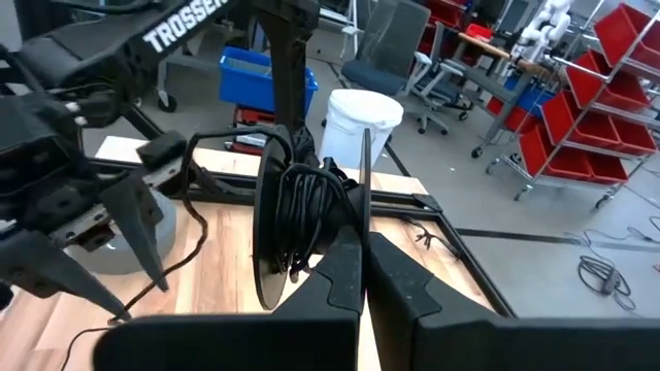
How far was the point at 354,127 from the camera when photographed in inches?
70.46

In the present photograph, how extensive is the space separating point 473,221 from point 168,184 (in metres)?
2.477

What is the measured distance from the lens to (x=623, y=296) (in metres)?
2.207

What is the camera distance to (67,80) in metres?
0.248

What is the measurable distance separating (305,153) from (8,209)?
1.394 feet

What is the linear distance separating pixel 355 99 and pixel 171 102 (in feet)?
4.511

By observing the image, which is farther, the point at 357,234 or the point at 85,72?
the point at 85,72

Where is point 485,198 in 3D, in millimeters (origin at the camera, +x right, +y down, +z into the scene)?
(1289, 95, 2789)

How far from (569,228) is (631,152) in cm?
95.3

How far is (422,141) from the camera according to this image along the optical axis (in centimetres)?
342.2

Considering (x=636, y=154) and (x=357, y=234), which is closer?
(x=357, y=234)

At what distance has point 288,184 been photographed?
0.130 meters

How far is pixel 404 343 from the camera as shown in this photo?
0.066m

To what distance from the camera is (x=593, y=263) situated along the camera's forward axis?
240.2 cm

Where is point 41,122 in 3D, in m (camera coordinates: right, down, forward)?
(-0.170, -0.038, 0.194)

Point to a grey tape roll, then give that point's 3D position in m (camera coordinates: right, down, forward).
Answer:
[119,256], at (-0.276, 0.090, 0.429)

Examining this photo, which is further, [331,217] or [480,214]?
[480,214]

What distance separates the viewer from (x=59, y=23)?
0.403 metres

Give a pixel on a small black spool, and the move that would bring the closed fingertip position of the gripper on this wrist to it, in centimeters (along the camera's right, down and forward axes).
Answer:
[299, 222], offset (-2.3, -0.5, 1.6)
